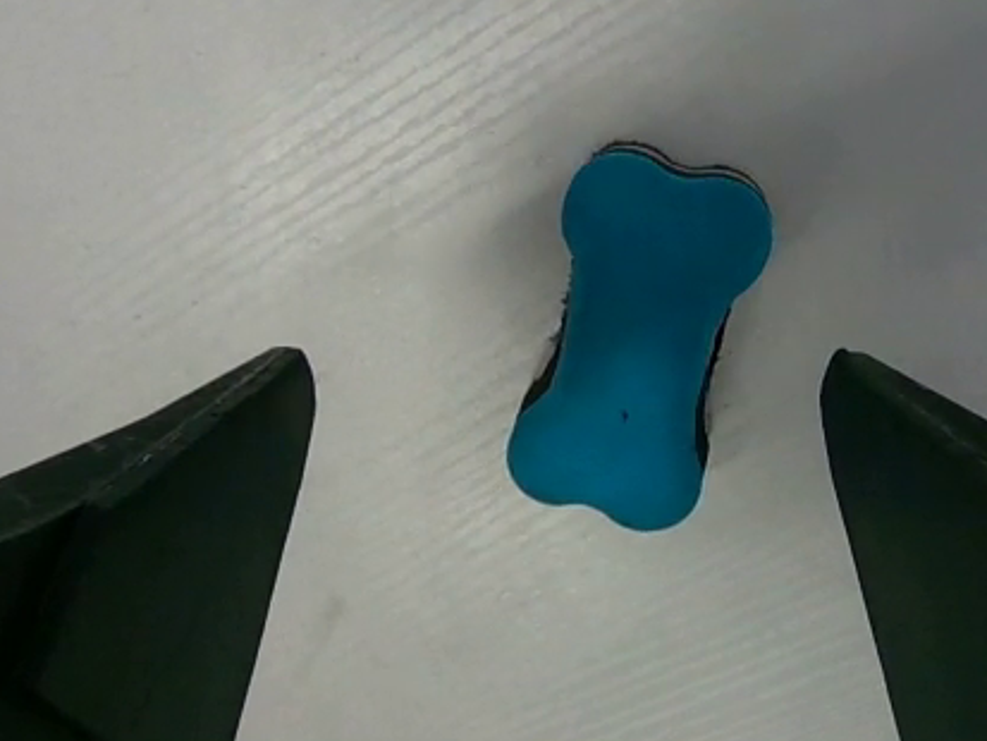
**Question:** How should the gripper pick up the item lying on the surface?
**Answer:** Grip it across its narrow middle.

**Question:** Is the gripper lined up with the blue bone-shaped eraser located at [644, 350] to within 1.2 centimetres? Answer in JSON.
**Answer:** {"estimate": false}

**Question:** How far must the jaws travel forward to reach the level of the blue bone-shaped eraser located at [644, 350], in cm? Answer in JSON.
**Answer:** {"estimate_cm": 1.4}

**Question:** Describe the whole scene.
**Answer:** A blue bone-shaped item with a dark underside lies on a pale surface with a faint grain pattern. Two dark gripper fingers reach in from the left and right, one on each side of it.

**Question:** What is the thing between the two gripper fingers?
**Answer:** It is a blue bone-shaped object with dark layers underneath, which looks like a whiteboard eraser.

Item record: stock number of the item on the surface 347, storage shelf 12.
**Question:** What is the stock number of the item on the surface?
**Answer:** 347

